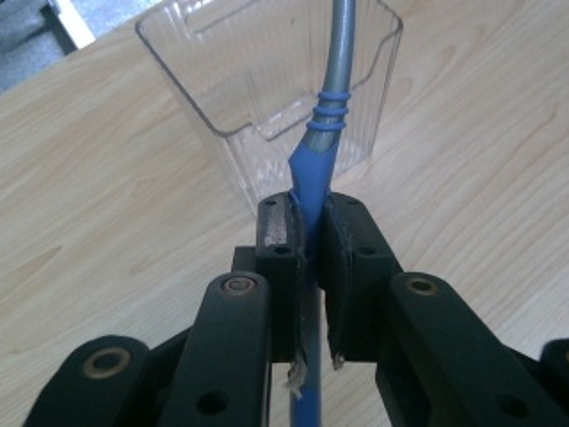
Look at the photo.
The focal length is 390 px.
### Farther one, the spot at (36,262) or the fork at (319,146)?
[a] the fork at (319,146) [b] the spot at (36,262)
b

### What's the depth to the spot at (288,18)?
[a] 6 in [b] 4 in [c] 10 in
c

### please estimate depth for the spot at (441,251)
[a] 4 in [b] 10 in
b

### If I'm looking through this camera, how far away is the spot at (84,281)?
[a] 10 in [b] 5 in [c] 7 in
a

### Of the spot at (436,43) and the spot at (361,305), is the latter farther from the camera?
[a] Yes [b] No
b

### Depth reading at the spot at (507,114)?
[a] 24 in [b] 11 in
b

